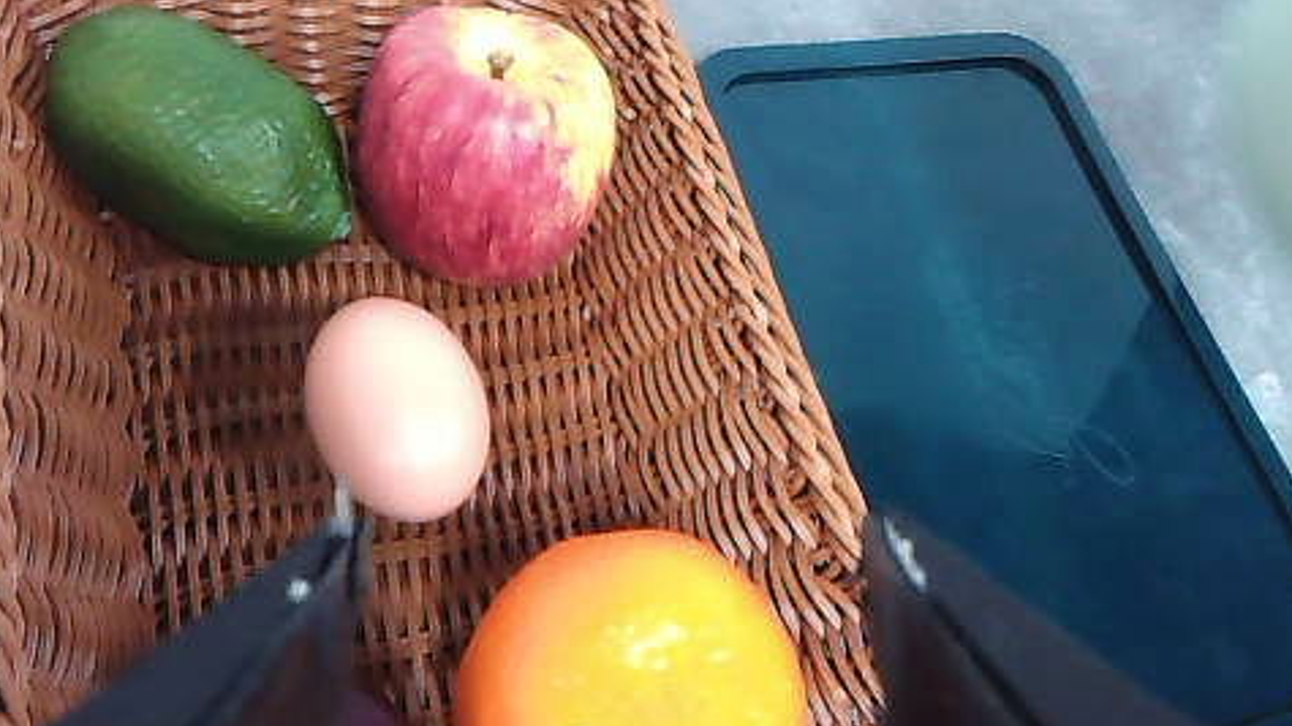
Prompt: The brown egg at x=393, y=384 is the target. Which way does the orange at x=629, y=724 have to move in the image to reach it, right or left?
Response: Left

Prompt: Which horizontal direction in the frame leads the orange at x=629, y=724 to the basket at x=129, y=452?
Response: Left

Prompt: In this photo, which way must the red apple at x=485, y=148 travel vertically to reach the brown egg at x=393, y=384: up or down?
Response: Down

Prompt: Is the brown egg at x=393, y=384 less than 0.023 m wide from edge to edge?
Response: Nope

Prompt: From the camera's view, does the basket at x=129, y=452 sit to the right or to the left of the red apple at x=485, y=148?
Response: Left

Prompt: Is the red apple at x=485, y=148 too wide to fit between gripper fingers that open to 0.032 m?
Response: Yep

Prompt: is the basket at x=129, y=452 down or up from the orange at x=629, y=724 in the photo? one word answer
Response: Up

